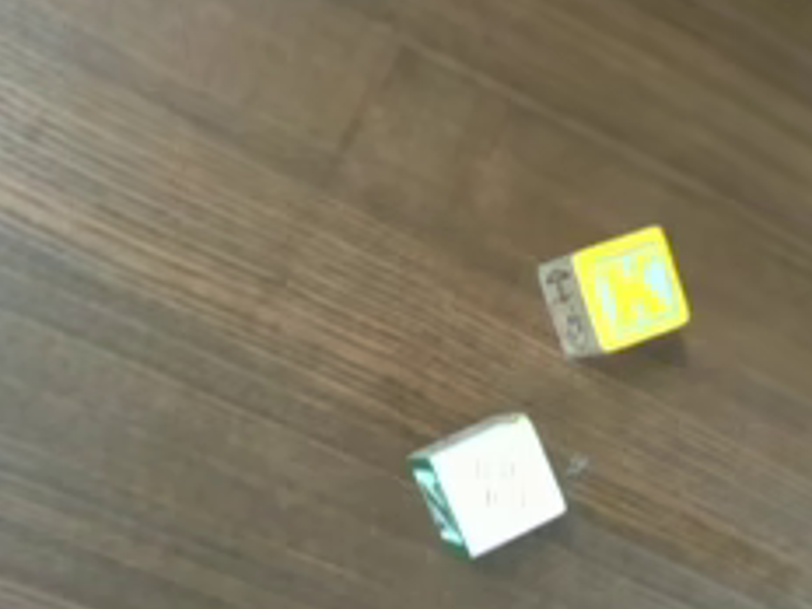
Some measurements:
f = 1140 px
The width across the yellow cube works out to four centimetres.
